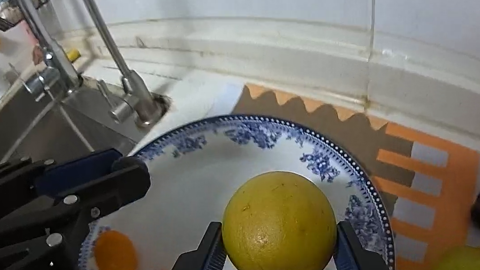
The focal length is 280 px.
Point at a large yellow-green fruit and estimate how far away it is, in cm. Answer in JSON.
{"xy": [279, 222], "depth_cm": 9.9}
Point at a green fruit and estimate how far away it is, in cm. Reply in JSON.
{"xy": [463, 268], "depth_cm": 9.6}
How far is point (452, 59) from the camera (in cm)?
17.1
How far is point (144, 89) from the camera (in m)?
0.264
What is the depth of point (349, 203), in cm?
16.1
